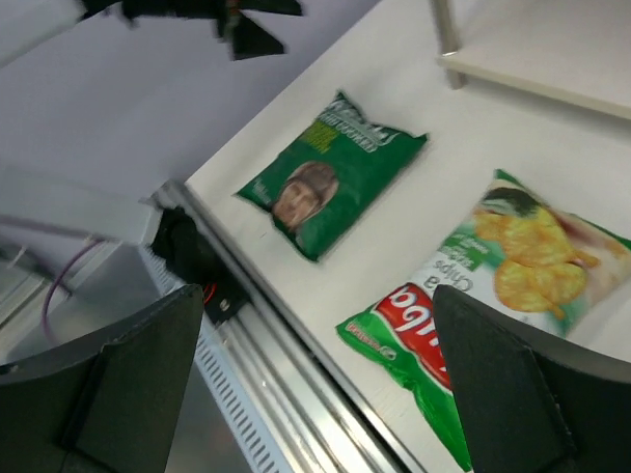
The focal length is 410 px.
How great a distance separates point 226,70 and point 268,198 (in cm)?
36.9

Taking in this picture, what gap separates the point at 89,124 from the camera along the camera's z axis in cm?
73.3

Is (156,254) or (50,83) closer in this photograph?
(156,254)

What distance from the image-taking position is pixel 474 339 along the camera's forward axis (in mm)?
108

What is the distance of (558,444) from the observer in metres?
0.070

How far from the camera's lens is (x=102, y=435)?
0.082 meters

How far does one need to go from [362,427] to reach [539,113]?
18.19 inches

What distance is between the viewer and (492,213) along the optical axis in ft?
1.346

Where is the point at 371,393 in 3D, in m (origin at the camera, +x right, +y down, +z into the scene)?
(0.062, 0.174, 0.448)

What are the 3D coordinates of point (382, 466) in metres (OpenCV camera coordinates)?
(0.067, 0.231, 0.403)

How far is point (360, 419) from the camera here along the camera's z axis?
1.441 ft

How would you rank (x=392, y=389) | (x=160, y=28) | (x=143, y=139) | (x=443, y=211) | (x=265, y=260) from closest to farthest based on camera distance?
1. (x=392, y=389)
2. (x=443, y=211)
3. (x=265, y=260)
4. (x=160, y=28)
5. (x=143, y=139)

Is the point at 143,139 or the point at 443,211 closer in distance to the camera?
the point at 443,211

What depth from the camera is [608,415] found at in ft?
0.188

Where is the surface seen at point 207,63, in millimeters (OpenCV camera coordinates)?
(-210, -335, 789)

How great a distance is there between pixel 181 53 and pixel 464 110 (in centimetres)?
51.9

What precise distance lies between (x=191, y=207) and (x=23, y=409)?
2.446 feet

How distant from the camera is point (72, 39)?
2.146 feet

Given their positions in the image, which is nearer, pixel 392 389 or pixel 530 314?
pixel 530 314

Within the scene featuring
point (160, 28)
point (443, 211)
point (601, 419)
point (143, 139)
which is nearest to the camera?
point (601, 419)

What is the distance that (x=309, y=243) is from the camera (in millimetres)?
559

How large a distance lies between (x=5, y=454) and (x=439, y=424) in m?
0.355

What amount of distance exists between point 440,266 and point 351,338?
119mm
